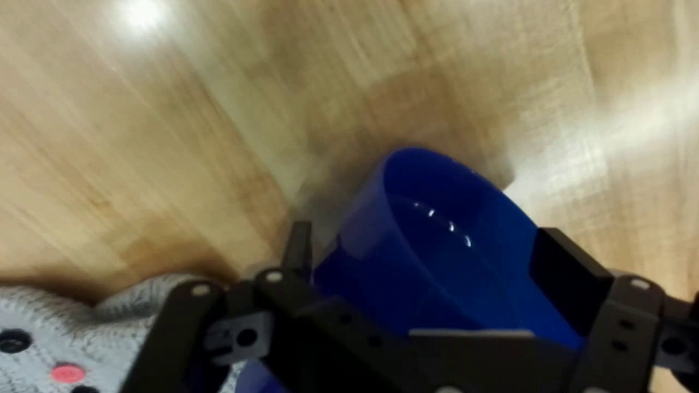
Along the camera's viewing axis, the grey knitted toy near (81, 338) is 22.6 centimeters out.
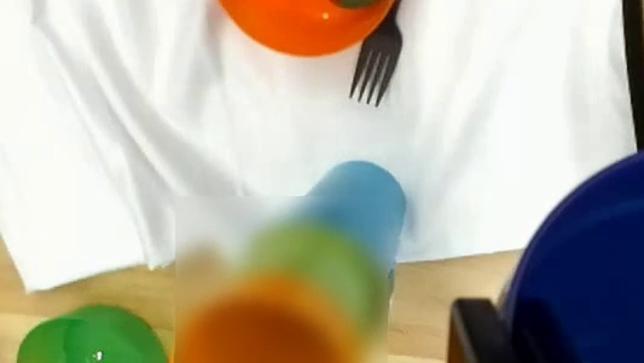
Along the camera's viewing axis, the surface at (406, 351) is 65.4 centimeters out.
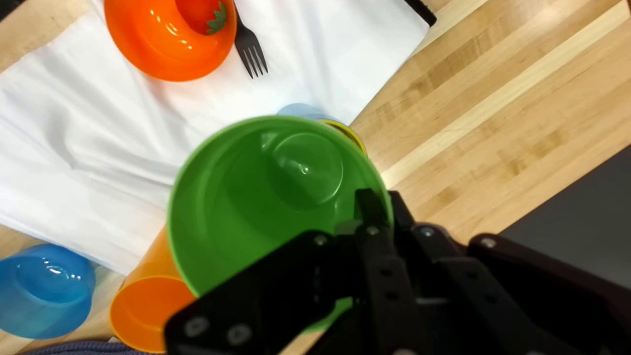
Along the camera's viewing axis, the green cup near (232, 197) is 21.5 centimeters out.
